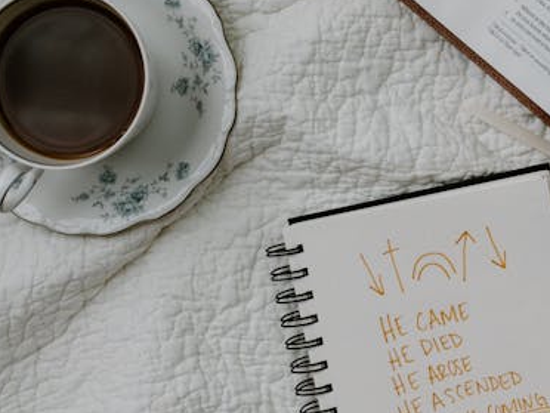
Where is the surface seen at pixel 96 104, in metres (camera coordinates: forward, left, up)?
(0.65, 0.12, 0.07)

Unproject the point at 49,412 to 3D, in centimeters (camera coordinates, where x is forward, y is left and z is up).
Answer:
(76, 17, -16)

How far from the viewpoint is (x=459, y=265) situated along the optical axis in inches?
27.9

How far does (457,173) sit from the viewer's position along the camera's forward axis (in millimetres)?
714

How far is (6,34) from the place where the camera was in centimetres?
65

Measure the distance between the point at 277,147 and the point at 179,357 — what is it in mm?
175

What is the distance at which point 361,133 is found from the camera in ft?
2.35

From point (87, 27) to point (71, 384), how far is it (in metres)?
0.28

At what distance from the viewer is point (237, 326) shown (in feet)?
2.44

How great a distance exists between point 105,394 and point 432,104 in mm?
331

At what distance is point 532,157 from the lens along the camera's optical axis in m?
0.71

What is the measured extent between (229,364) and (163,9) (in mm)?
270

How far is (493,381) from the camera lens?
2.34 ft

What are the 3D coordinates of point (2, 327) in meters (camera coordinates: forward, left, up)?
(0.75, 0.21, -0.09)

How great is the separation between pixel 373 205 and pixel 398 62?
109mm

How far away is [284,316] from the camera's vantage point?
2.41 feet

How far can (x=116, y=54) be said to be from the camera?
0.65 m

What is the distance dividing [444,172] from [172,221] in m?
0.21
